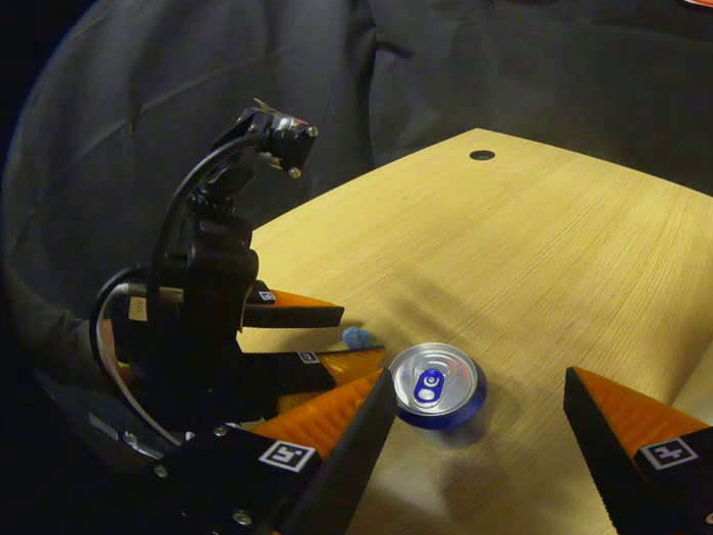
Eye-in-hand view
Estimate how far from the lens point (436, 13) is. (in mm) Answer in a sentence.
The range from the camera to point (436, 13) is 435 mm.

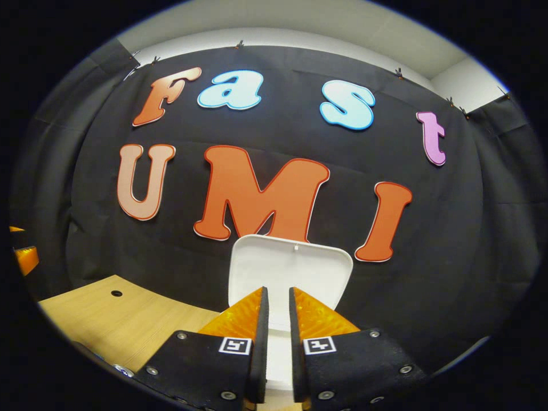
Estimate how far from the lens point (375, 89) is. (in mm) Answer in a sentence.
The range from the camera to point (375, 89) is 403 mm.

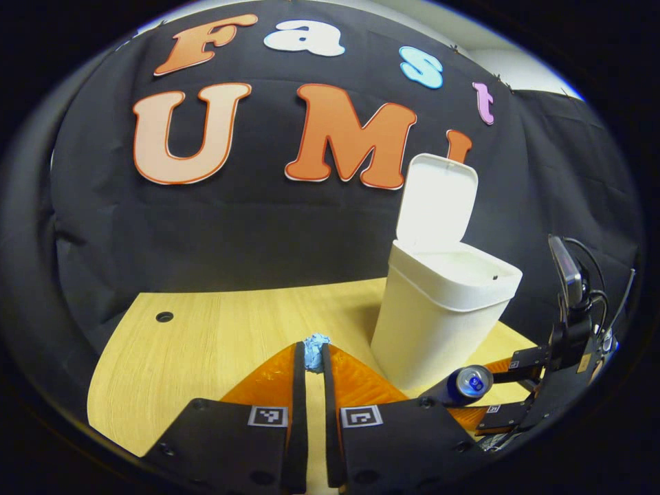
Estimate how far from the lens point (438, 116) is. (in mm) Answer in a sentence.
The range from the camera to point (438, 116) is 594 mm.

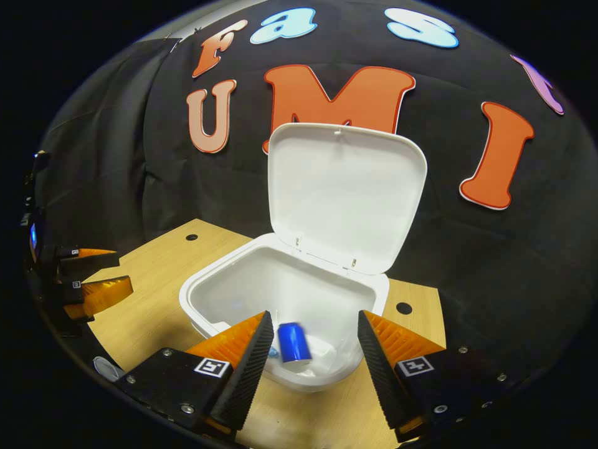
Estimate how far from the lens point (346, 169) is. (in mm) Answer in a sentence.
The range from the camera to point (346, 169) is 201 mm.

